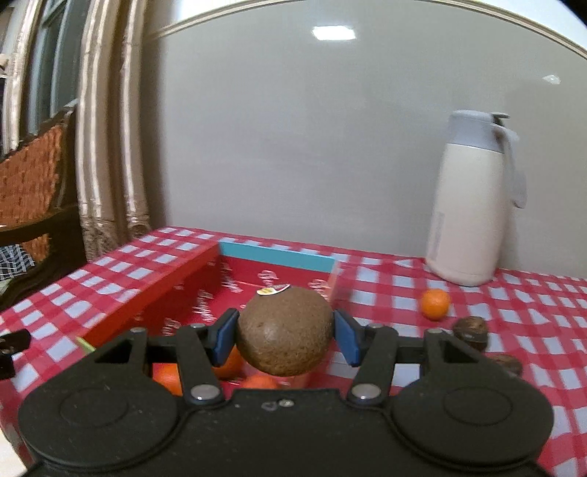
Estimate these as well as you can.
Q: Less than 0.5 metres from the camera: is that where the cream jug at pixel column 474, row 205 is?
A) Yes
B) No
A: A
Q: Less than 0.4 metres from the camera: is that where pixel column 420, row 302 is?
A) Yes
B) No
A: A
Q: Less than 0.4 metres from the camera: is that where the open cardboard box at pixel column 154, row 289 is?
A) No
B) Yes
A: B
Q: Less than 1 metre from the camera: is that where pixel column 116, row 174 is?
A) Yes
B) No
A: A
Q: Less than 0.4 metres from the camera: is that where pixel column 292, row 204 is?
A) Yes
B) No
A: B
